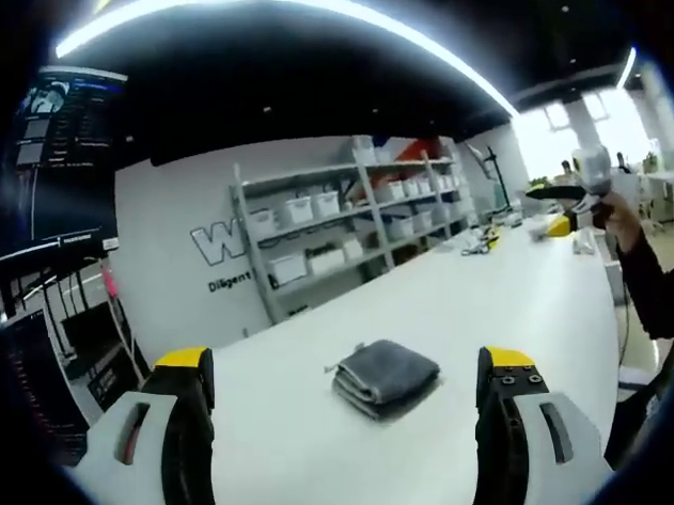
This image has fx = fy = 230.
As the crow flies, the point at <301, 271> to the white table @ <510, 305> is 2.3 metres.
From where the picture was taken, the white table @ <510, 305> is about 0.5 metres away.
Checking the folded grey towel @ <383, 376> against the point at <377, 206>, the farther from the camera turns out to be the point at <377, 206>.
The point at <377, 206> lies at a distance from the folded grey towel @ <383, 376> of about 2.6 metres.
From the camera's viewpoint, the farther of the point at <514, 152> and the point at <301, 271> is the point at <514, 152>.
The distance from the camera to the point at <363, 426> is 0.3 metres.
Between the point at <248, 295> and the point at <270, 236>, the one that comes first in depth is the point at <270, 236>.
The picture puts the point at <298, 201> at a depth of 2.3 metres.
